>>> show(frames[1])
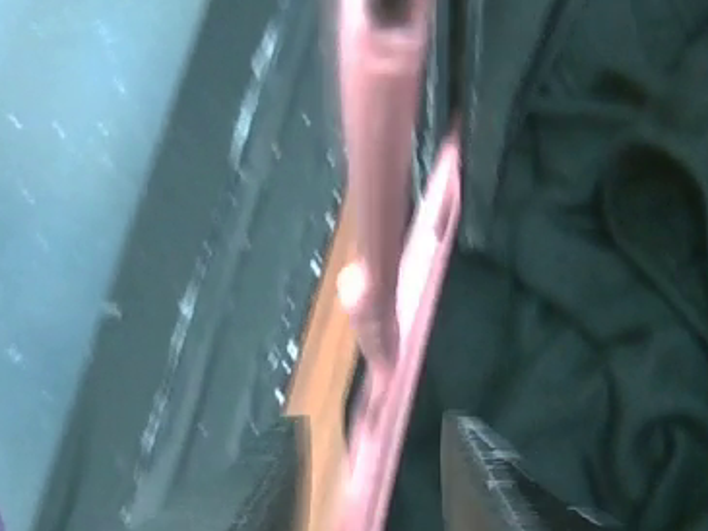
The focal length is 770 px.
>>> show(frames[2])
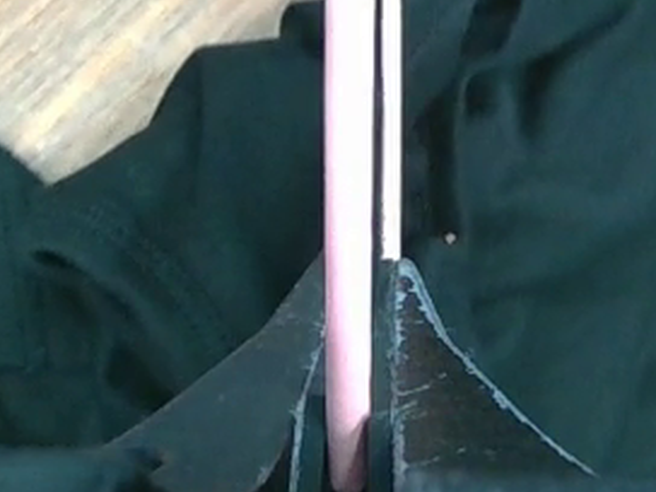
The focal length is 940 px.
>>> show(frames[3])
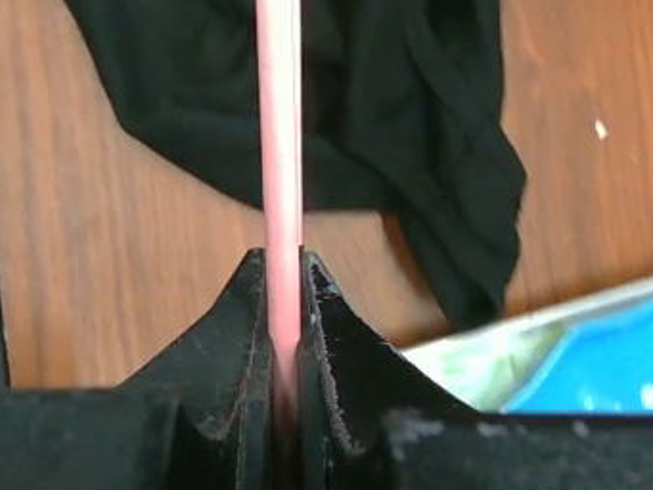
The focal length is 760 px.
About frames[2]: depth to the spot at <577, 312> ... 0.269 m
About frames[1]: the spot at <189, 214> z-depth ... 0.404 m
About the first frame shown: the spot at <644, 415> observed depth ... 0.269 m
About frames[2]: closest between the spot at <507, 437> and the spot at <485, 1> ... the spot at <507, 437>
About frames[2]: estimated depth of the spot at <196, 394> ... 0.095 m
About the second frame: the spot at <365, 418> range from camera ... 0.090 m
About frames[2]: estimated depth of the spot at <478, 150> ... 0.246 m
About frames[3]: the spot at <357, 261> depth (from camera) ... 0.350 m
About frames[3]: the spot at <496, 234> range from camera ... 0.312 m
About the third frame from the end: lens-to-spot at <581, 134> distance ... 0.318 m
